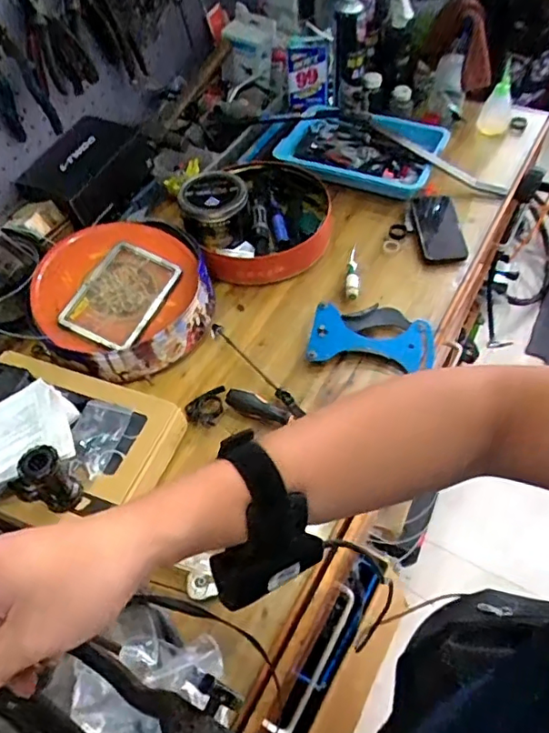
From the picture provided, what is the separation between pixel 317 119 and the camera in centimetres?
115.8

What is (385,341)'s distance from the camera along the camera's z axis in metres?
0.89

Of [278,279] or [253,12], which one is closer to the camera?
[278,279]

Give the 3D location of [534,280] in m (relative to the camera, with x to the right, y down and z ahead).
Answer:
(1.090, -0.361, 2.277)

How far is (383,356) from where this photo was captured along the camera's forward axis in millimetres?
862

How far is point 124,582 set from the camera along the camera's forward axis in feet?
0.89

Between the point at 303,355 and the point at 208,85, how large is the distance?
730mm

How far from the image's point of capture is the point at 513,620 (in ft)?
1.42

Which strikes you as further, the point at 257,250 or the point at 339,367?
the point at 257,250

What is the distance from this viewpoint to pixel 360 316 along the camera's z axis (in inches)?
35.71

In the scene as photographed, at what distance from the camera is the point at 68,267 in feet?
2.81

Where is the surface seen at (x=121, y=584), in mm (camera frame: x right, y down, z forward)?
(-76, 108, 270)

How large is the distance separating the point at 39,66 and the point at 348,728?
4.034ft

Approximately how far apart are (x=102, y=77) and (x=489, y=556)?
144.6 centimetres

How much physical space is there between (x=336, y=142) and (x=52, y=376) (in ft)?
2.60

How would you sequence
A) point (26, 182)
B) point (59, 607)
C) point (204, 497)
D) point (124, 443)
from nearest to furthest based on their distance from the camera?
point (59, 607)
point (204, 497)
point (124, 443)
point (26, 182)

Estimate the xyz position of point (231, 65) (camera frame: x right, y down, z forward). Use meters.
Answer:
(-0.096, -0.671, 1.210)

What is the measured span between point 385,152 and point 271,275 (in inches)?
17.20

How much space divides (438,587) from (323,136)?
1.18 metres

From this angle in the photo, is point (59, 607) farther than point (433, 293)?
No

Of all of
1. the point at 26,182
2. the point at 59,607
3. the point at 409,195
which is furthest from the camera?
the point at 409,195

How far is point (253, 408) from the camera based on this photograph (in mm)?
810

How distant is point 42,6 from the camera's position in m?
0.87
